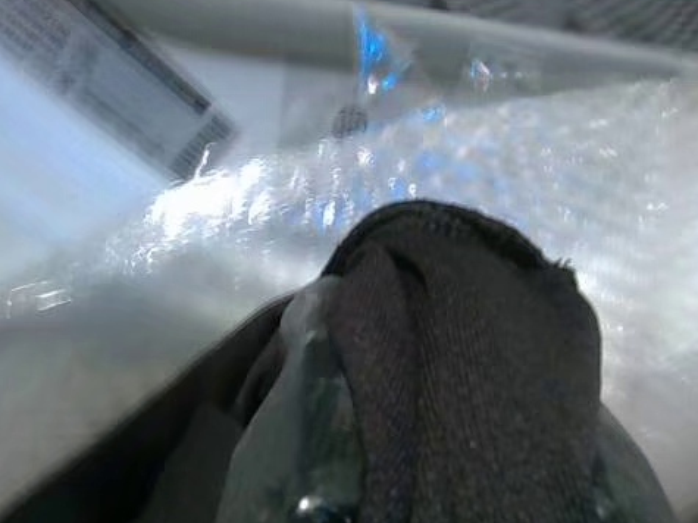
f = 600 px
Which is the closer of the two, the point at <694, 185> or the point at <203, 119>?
The point at <203, 119>
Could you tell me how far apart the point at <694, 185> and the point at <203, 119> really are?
15.6 centimeters
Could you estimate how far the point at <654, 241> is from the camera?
18.8 centimeters
